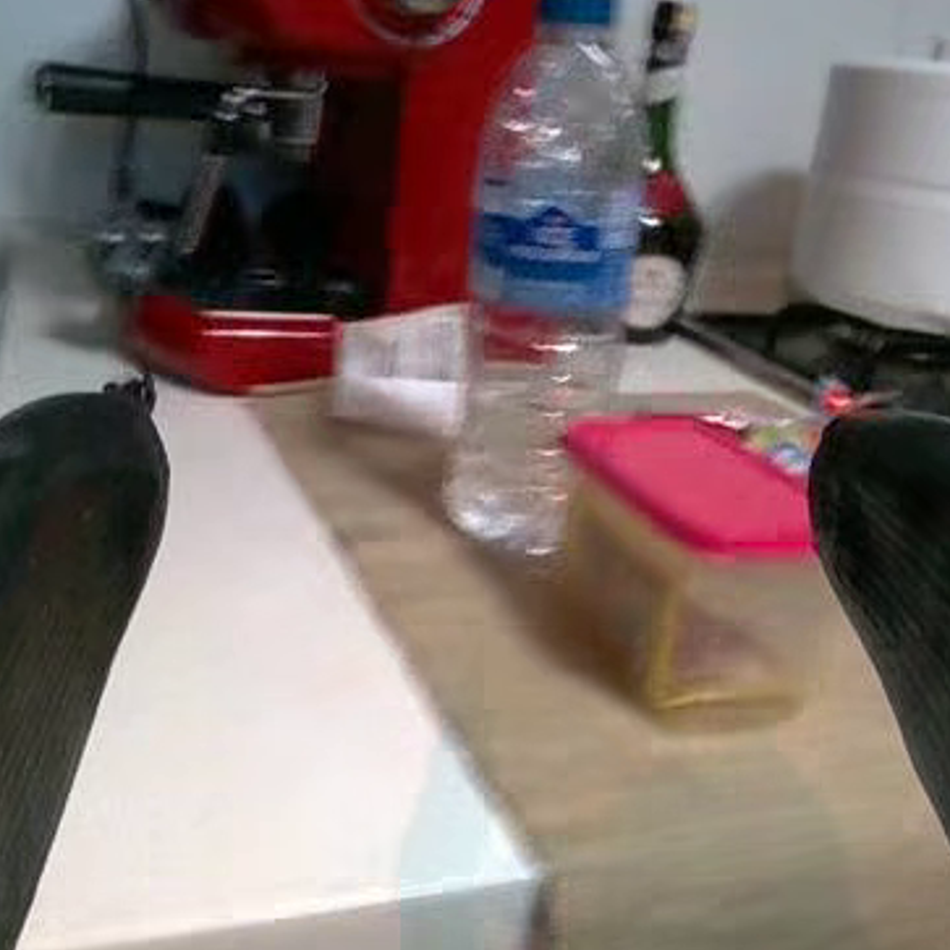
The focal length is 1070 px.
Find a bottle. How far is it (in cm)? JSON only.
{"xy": [671, 228], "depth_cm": 74.5}
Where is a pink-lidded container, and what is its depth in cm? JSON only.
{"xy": [694, 574], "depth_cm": 30.4}
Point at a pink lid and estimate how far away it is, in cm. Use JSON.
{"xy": [681, 469], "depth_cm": 33.6}
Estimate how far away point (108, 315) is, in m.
0.660
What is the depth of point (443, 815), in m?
0.269
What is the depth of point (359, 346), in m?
0.562
